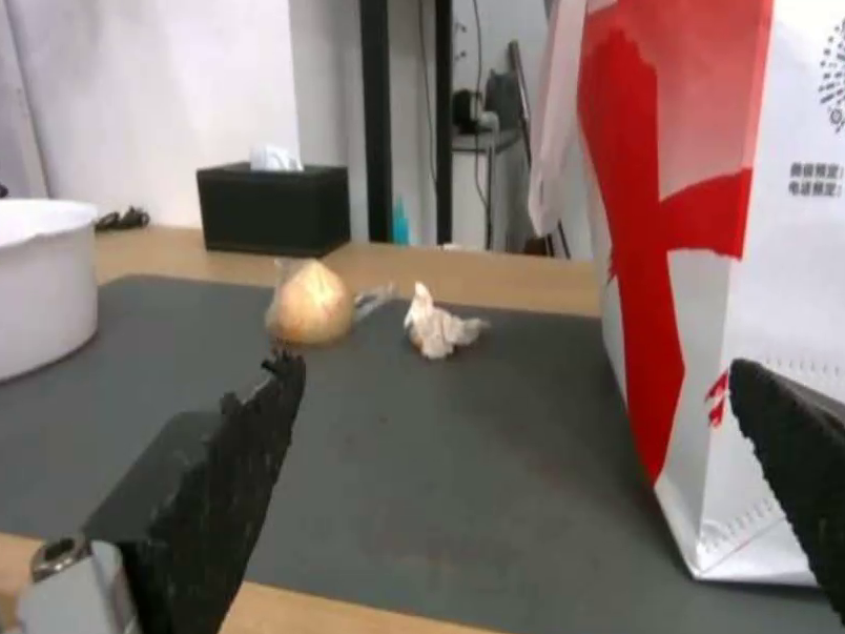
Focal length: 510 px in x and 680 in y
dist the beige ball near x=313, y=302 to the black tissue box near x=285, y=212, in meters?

About 0.328 meters apart.

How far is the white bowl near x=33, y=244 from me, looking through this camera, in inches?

The camera is 16.8 inches from the white bowl near x=33, y=244.

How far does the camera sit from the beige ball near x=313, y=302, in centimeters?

It's 50.7 centimeters away.

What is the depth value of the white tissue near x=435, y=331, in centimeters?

Roughly 49.7 centimeters from the viewpoint.

